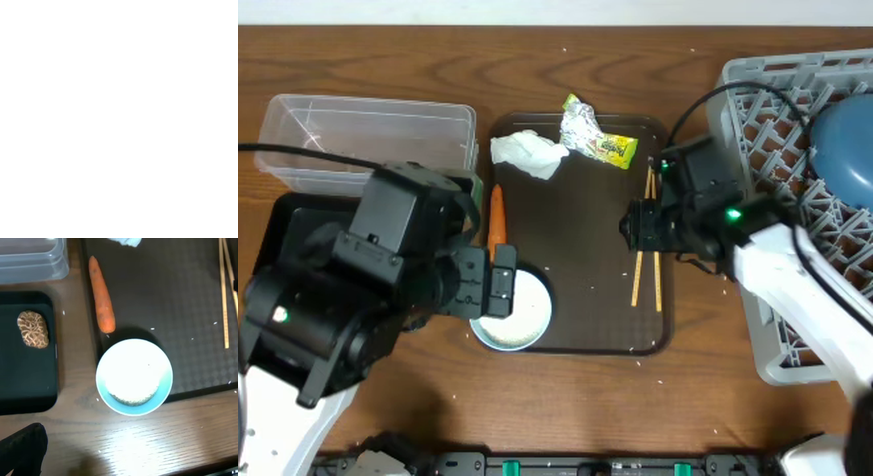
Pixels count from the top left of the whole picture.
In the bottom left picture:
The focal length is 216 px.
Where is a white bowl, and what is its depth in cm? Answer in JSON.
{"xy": [135, 377], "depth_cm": 37.3}
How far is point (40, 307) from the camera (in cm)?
36.1
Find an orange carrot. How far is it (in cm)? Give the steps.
Position in the image: (102, 304)
Opposite edges: (95, 258), (108, 333)
Apparent span = √((108 - 95)² + (333 - 258)²) = 76 px
True span ≈ 13.4 cm
Distance from the camera = focal length × true span / apparent span = 216 × 13.4 / 76 = 38.1 cm
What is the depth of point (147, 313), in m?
0.390
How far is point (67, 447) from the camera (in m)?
0.363
